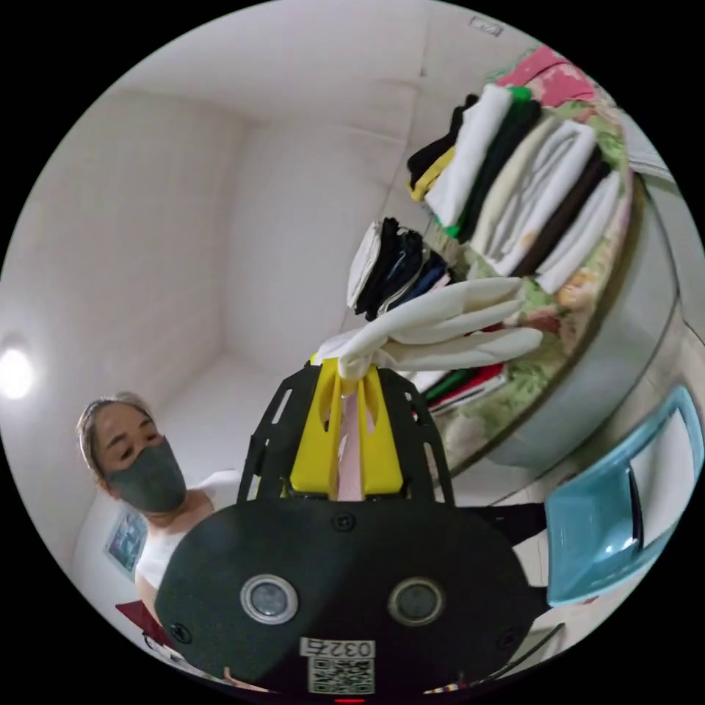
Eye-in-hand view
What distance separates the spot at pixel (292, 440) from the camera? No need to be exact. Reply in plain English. The spot at pixel (292, 440) has a depth from the camera of 7 cm.
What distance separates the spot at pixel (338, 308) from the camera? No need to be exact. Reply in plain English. The spot at pixel (338, 308) has a depth from the camera of 215 cm.
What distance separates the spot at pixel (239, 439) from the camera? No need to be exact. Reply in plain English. The spot at pixel (239, 439) has a depth from the camera of 201 cm.
